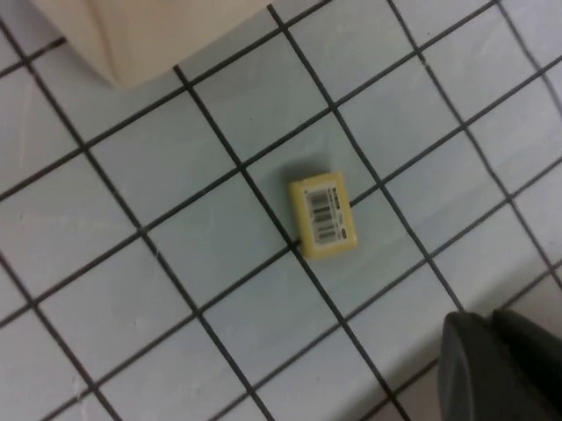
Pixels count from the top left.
- Is the pale yellow eraser more than 13 mm in width?
- Yep
- What's the real length of the pale yellow eraser, longest dimension in mm?
- 36 mm
- If I'm looking through this camera, how far away is the pale yellow eraser in mm?
- 239 mm
